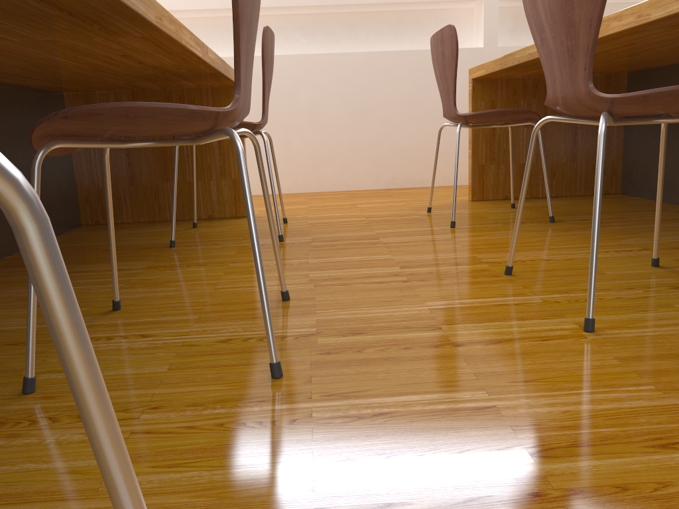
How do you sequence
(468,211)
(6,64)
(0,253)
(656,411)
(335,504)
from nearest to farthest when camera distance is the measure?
(335,504)
(656,411)
(6,64)
(0,253)
(468,211)

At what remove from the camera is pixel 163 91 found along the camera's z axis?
96.6 inches

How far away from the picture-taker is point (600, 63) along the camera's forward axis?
85.8 inches

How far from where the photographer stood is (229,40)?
3532mm

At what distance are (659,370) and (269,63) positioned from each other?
1.53 m

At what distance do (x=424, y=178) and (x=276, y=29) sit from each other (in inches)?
49.8

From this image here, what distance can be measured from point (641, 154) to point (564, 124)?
14.1 inches

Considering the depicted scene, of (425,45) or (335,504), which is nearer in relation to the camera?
(335,504)

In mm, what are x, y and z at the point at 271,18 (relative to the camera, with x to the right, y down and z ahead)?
(-407, -1411, 3520)

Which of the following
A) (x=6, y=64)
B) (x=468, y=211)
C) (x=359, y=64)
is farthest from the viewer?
(x=359, y=64)

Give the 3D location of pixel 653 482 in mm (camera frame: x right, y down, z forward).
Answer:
(310, 226, 581)

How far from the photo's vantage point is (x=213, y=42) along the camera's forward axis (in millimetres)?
3528

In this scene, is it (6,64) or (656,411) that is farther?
(6,64)

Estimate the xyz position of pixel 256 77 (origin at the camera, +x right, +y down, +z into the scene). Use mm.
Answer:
(-474, -1018, 3375)

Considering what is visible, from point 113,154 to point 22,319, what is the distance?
4.68 ft

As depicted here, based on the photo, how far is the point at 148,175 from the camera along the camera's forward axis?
2520mm

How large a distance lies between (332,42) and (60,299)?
3604mm

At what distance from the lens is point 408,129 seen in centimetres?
348

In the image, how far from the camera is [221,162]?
8.29 ft

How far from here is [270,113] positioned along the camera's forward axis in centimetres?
342

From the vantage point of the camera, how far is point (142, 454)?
0.67m

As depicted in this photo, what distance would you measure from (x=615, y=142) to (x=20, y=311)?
2.56 m
